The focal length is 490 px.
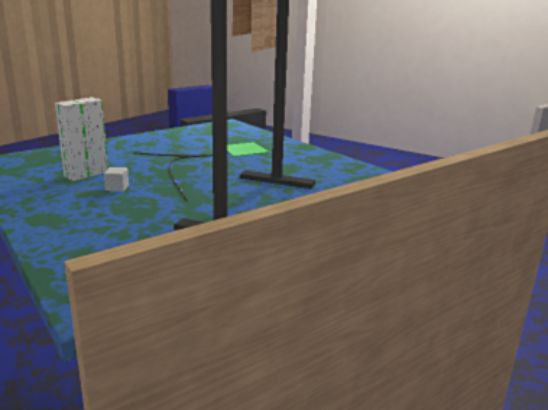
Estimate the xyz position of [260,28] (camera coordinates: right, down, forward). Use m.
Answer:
(-0.022, -0.287, 0.781)

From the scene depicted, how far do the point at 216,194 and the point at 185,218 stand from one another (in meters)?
0.098

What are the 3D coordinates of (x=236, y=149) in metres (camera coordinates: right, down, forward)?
(-0.099, -0.146, 1.260)

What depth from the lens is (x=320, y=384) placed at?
63.8cm

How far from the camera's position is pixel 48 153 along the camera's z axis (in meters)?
1.192

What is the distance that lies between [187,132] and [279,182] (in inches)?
19.95

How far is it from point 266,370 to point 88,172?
2.204 feet

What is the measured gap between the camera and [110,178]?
955mm

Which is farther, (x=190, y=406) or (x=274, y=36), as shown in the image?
(x=274, y=36)

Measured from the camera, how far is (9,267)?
1.856 meters

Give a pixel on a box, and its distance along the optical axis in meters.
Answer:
(81, 137), 0.999 meters

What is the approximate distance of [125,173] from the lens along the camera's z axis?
971 millimetres

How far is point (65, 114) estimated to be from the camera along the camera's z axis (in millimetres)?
957

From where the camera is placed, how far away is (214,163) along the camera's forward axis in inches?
29.34

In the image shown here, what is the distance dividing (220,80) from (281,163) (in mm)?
357

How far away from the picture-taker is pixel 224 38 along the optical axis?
675mm
